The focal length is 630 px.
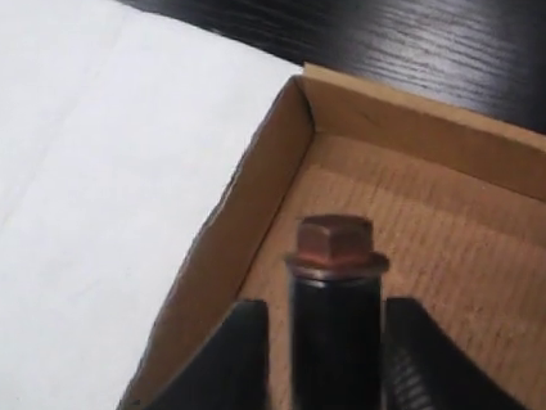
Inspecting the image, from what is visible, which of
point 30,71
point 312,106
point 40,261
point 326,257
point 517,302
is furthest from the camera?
point 30,71

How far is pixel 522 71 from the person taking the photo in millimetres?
256

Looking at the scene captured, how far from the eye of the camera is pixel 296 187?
0.27m

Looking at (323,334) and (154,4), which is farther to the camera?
(154,4)

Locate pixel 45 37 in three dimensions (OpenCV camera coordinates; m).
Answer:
(-0.114, -0.085, 0.328)

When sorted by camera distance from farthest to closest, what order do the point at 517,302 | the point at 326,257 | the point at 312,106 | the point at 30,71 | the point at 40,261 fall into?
the point at 30,71 → the point at 40,261 → the point at 312,106 → the point at 517,302 → the point at 326,257

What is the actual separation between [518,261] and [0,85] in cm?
25.9

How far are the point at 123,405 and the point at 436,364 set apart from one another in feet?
0.53

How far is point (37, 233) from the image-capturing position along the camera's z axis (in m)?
0.29

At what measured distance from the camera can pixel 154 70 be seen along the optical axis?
0.30 m

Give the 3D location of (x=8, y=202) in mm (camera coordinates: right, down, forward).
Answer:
(-121, -2, 304)

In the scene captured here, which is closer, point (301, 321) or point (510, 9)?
point (301, 321)

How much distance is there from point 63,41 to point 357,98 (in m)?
0.17

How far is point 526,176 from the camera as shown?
22.8cm

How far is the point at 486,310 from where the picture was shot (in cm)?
23.3

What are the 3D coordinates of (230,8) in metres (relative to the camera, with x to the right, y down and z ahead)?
(-0.021, -0.096, 0.305)

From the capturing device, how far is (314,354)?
112mm

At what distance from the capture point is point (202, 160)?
0.934 ft

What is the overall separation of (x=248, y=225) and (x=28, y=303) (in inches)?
4.15

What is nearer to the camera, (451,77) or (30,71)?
(451,77)

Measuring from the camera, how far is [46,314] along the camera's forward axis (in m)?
0.28

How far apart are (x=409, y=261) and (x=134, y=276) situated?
0.12 metres

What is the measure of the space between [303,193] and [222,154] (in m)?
0.04
